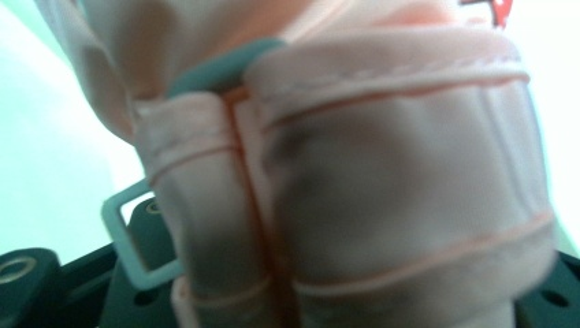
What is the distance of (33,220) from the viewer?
0.216 meters

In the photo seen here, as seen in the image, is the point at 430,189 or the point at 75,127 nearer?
the point at 430,189

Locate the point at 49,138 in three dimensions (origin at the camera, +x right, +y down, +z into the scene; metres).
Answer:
(-0.190, -0.020, 0.233)

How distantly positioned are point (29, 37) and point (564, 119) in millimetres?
488

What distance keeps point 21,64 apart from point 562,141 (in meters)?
0.481

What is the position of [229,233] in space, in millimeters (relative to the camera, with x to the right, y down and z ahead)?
(-10, 12, 50)

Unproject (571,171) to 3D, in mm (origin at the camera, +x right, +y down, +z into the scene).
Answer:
(250, 6, 263)

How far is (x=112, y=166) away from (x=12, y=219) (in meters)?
0.075

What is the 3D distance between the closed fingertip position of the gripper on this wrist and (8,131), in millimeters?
262

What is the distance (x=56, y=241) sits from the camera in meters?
0.213

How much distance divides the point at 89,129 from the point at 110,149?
24 mm

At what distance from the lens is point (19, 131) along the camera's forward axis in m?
0.233

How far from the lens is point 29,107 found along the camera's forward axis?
23.9cm

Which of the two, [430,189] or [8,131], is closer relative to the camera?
[430,189]

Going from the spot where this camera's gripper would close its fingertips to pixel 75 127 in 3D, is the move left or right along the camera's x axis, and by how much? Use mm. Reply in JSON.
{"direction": "left", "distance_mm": 182}

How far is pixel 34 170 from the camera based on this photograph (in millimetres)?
226

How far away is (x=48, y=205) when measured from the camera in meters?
0.220

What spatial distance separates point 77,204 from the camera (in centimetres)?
22.2

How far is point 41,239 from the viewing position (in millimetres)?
213

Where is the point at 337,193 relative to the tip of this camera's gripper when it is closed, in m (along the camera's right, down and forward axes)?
(-0.002, 0.003, -0.063)

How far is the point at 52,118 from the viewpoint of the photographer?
23.8 cm

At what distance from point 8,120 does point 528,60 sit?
0.468m

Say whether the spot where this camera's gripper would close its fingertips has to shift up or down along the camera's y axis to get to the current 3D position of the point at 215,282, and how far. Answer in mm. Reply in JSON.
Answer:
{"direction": "down", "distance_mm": 18}

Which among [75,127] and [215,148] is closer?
[215,148]
